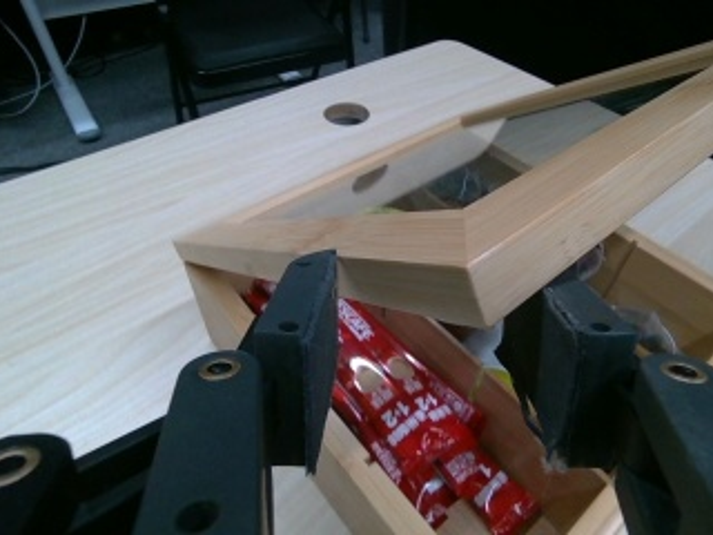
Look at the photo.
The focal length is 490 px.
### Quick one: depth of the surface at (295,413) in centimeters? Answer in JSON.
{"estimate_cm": 7.6}

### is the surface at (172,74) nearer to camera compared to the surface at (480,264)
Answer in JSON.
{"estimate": false}

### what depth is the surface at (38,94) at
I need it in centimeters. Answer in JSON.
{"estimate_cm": 180.3}

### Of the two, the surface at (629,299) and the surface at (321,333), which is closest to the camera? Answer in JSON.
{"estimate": "surface at (321,333)"}

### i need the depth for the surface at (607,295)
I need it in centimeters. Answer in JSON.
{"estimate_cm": 30.9}

